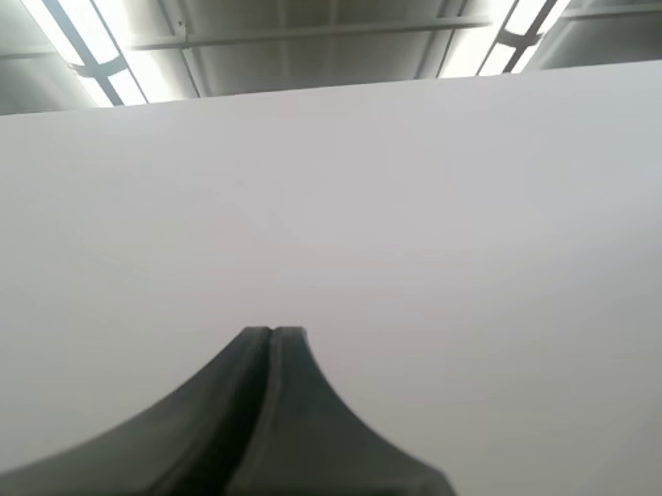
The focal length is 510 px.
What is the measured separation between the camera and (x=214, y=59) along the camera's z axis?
273.1 cm

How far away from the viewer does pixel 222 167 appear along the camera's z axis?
0.597m

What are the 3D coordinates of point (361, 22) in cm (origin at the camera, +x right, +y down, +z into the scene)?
(15.1, -110.5, 244.3)

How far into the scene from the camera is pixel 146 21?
93.70 inches

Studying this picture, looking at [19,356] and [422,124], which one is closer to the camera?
[19,356]

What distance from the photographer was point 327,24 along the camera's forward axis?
244.0 centimetres

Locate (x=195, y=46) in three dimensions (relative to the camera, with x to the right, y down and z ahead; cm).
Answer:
(-70.7, -105.0, 259.5)

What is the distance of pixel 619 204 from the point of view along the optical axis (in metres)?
0.600

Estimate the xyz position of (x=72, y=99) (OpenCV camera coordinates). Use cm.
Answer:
(-145.8, -84.3, 282.1)

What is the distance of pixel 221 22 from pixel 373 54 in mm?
816

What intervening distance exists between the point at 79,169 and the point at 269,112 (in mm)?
235

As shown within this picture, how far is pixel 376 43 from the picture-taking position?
2.605 m

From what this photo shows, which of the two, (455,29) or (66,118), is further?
(455,29)

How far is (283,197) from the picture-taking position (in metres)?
0.589

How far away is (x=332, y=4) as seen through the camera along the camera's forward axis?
2.313m

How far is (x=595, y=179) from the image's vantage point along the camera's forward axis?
1.994 feet

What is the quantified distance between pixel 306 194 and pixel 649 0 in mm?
2600

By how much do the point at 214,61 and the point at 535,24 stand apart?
163.7cm

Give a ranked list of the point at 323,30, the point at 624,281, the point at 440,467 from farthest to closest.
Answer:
the point at 323,30 → the point at 624,281 → the point at 440,467

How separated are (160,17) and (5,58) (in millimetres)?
798

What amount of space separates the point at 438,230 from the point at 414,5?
2.076 meters

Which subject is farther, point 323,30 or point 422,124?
point 323,30

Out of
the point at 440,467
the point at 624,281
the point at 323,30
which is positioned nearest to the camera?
the point at 440,467
